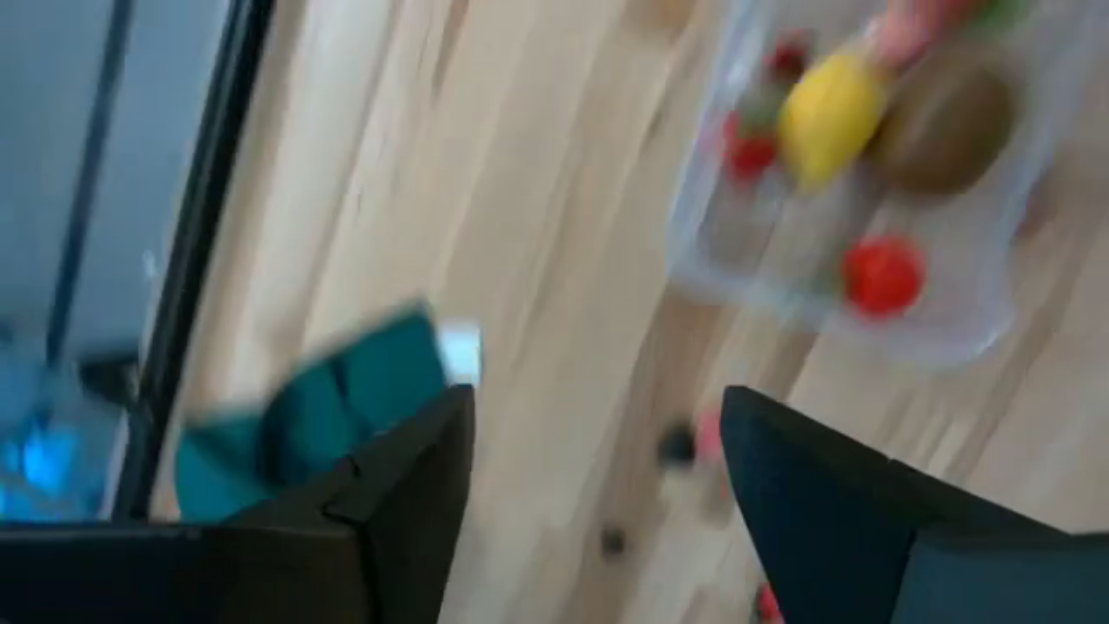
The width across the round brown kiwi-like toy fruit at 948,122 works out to 5 cm.
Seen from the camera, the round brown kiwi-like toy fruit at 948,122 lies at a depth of 25 cm.
